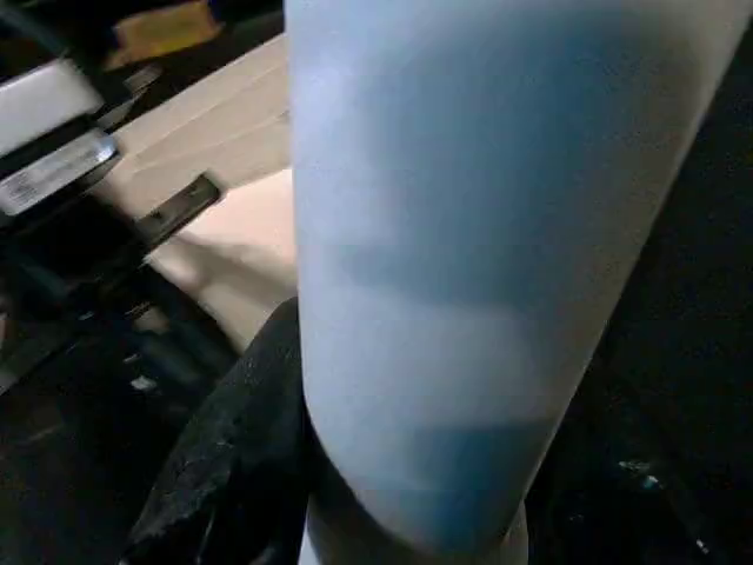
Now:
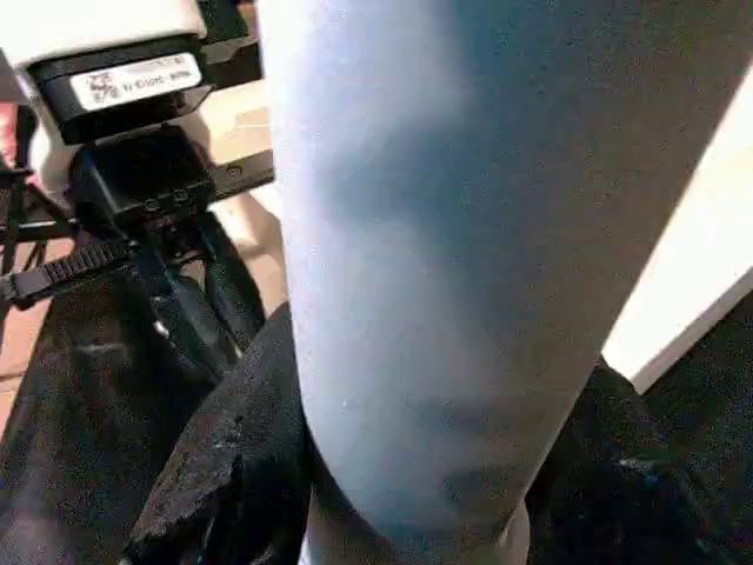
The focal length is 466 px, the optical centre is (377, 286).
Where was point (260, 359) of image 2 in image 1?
on the gripper
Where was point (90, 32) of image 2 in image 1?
out of view
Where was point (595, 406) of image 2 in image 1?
on the gripper
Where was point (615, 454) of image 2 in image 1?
on the gripper
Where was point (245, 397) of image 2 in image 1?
on the gripper
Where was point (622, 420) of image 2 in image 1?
on the gripper
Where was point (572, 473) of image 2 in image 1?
on the gripper
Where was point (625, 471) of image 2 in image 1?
on the gripper
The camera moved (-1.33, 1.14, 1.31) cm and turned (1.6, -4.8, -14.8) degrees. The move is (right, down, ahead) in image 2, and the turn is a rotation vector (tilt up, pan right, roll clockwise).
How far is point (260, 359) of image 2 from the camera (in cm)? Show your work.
Match in image 1: it moves with the camera, so can't triangulate
Estimated depth ≈ 7.8 cm
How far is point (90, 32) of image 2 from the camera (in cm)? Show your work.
Match in image 1: out of view, so can't triangulate
Estimated depth ≈ 15.1 cm
